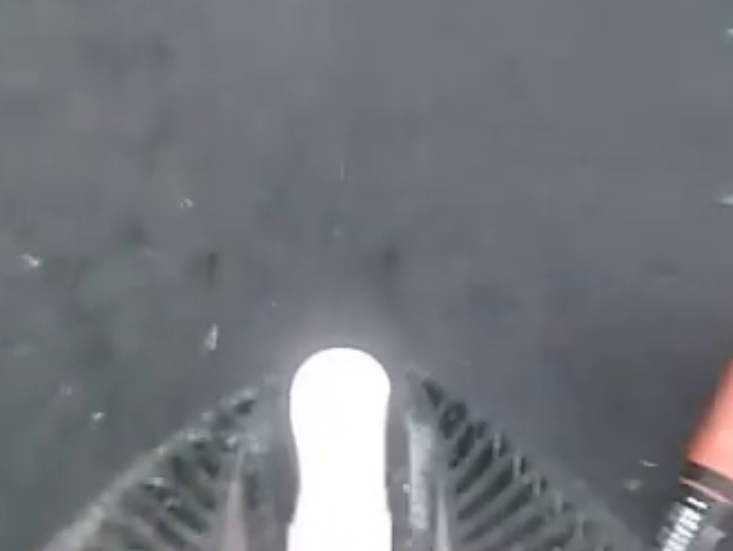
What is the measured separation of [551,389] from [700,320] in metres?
0.04

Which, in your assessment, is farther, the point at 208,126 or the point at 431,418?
the point at 208,126

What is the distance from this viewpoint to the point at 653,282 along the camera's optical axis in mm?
210

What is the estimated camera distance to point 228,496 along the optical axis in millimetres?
112

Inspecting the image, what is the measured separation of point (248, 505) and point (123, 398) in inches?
3.84

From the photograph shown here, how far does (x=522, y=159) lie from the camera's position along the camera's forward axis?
211 mm

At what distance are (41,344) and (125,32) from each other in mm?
66

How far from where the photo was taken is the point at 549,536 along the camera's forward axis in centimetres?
10.5

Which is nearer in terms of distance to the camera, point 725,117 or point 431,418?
point 431,418

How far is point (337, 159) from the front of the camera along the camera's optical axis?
211mm

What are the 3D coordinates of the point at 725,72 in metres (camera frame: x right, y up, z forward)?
(0.077, 0.043, 0.213)

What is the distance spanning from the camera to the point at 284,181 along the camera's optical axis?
0.21m

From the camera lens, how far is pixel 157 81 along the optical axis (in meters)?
0.21

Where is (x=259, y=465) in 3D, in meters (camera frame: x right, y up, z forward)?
(-0.013, -0.022, 0.121)

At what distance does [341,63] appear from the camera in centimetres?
21.2

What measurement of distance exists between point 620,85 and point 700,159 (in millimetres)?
23

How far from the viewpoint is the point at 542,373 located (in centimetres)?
20.8

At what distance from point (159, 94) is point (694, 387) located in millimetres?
126

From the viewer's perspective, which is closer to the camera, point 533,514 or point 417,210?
point 533,514

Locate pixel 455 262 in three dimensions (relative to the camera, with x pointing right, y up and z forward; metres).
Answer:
(0.019, 0.003, 0.209)

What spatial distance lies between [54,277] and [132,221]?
0.02m
